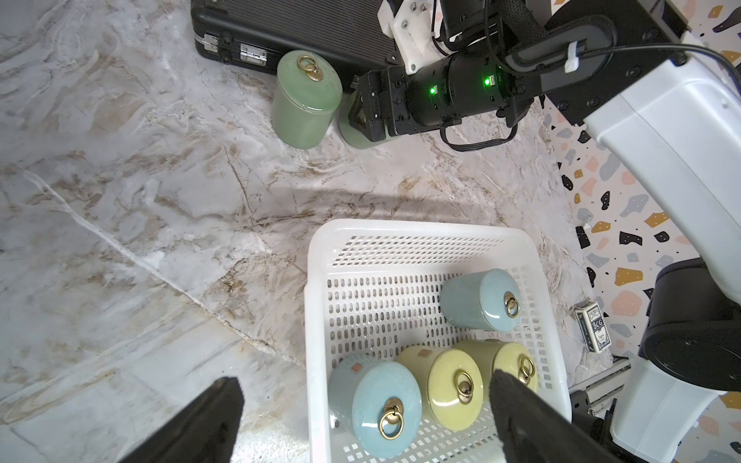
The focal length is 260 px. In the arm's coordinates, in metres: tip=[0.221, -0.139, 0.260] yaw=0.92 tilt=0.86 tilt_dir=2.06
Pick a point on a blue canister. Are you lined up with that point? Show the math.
Blue canister: at (371, 389)
Where the gripper would land, going straight down: (274, 344)
Error right in the image: about 0.081 m
Error up in the image: about -0.036 m
Image right, in the arm's axes = (cos(yaw), sin(yaw)) = (cos(0.92), sin(0.92)) = (0.606, 0.796)
Image up, in the arm's axes = (-sin(yaw), cos(yaw)) = (-0.796, 0.606)
Move = error right * image right + error up * image up = 0.081 * (0.606, 0.796) + (-0.036) * (-0.796, 0.606) = (0.078, 0.043) m
New position = tip + move = (0.221, -0.139) + (0.078, 0.043) = (0.299, -0.096) m
Length of the move = sqrt(0.078^2 + 0.043^2) = 0.089 m
Lined up (within 0.02 m)? 0.089 >= 0.02, so no
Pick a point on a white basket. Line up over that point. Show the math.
White basket: at (382, 266)
Where the gripper would land, going straight down: (274, 344)
Error right in the image: about 0.137 m
Error up in the image: about 0.096 m
Image right, in the arm's axes = (cos(yaw), sin(yaw)) = (cos(0.92), sin(0.92)) = (0.606, 0.796)
Image up, in the arm's axes = (-sin(yaw), cos(yaw)) = (-0.796, 0.606)
Move = error right * image right + error up * image up = 0.137 * (0.606, 0.796) + 0.096 * (-0.796, 0.606) = (0.007, 0.167) m
New position = tip + move = (0.221, -0.139) + (0.007, 0.167) = (0.228, 0.028) m
Length of the move = sqrt(0.007^2 + 0.167^2) = 0.167 m
Lined up to begin with (within 0.02 m)? 0.167 >= 0.02, so no
